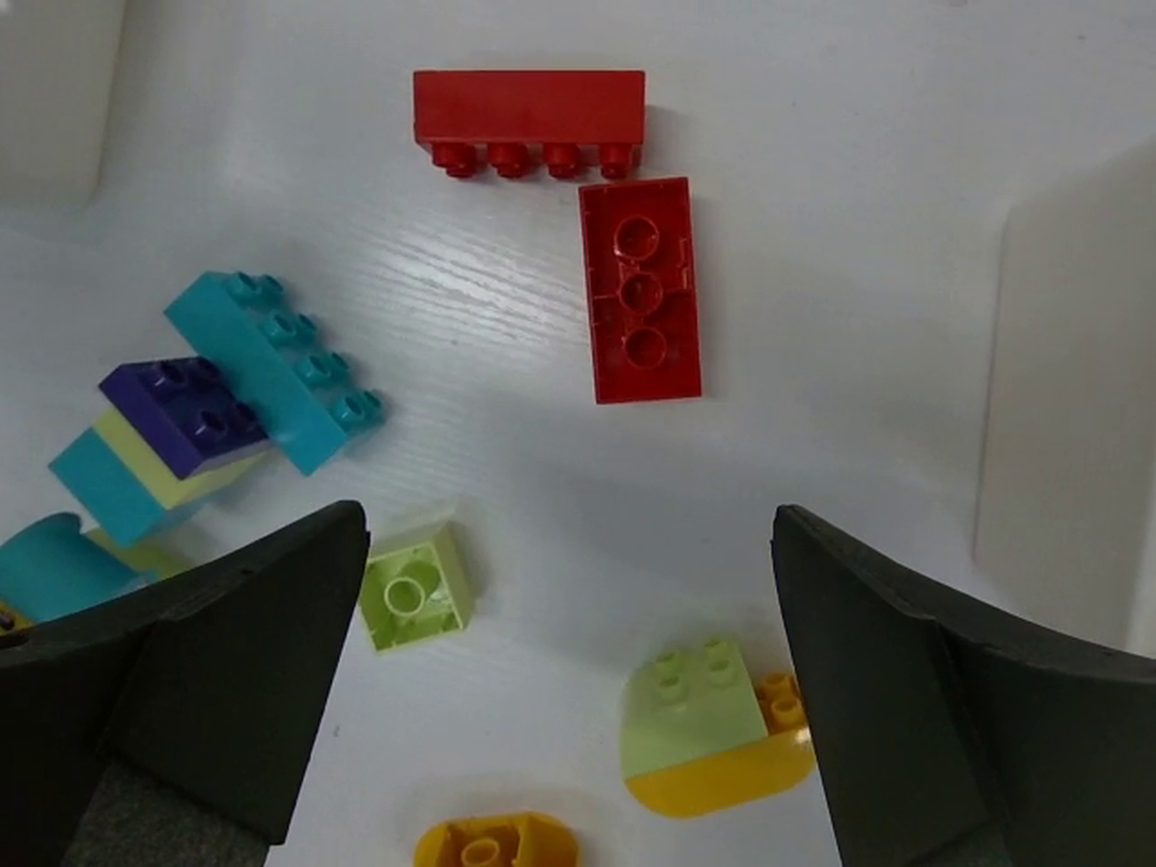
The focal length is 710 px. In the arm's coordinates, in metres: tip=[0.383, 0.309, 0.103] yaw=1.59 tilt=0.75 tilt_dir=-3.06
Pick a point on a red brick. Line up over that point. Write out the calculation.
Red brick: pixel (640, 289)
Going straight down, the gripper lands at: (594, 453)
Offset right in the picture: about 0.015 m
Offset up in the picture: about 0.053 m
Picture right, in the arm's axes = (cos(yaw), sin(yaw)) = (cos(1.59), sin(1.59)) = (-0.019, 1.000)
Picture up, in the arm's axes = (-sin(yaw), cos(yaw)) = (-1.000, -0.019)
Move = offset right * picture right + offset up * picture up = 0.015 * (-0.019, 1.000) + 0.053 * (-1.000, -0.019) = (-0.053, 0.014) m
New position = tip + move = (0.383, 0.309) + (-0.053, 0.014) = (0.330, 0.323) m
Length of the move = sqrt((-0.053)^2 + 0.014^2) = 0.055 m
Lined up to begin with (within 0.02 m)? 0.055 >= 0.02, so no
